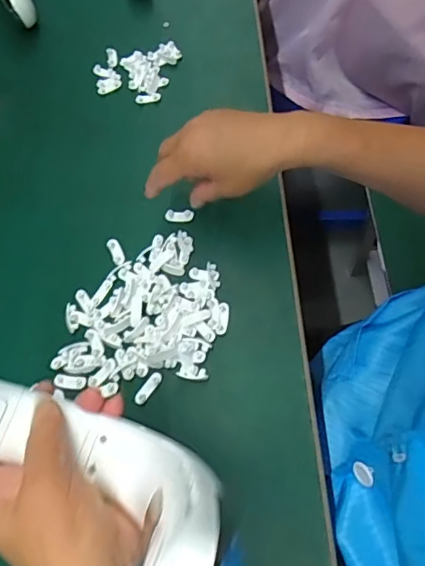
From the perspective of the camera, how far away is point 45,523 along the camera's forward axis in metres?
0.29

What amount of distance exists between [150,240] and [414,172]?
25.9 cm

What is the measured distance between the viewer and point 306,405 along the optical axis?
0.44 m

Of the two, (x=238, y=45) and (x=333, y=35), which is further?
(x=333, y=35)

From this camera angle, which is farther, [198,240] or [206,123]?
[198,240]

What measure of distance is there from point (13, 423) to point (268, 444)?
20.3cm

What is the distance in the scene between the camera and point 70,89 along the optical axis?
57.7 centimetres

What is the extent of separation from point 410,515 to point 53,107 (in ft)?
1.74

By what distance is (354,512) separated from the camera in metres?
0.45

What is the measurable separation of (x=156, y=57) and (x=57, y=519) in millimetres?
470

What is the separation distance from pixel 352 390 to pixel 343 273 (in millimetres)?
808

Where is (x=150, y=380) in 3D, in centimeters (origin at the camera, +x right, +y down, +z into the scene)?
(-5.1, 8.0, 46.5)

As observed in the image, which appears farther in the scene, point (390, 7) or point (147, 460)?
point (390, 7)

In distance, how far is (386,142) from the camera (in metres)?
0.38

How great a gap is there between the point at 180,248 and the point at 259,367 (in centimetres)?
13.3

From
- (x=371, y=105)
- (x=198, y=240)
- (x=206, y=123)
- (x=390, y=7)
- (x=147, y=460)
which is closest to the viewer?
(x=147, y=460)

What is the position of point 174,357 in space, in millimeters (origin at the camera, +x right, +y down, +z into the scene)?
(-32, 61, 464)

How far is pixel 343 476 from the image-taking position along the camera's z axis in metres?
0.46

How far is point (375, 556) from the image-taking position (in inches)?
16.92

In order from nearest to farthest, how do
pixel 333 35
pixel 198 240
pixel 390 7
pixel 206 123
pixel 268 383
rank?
pixel 206 123 < pixel 268 383 < pixel 198 240 < pixel 390 7 < pixel 333 35

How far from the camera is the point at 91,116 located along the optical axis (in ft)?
1.88

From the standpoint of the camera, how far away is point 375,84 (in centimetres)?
76.1

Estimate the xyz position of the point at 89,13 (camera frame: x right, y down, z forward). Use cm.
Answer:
(-15.9, -34.3, 59.7)
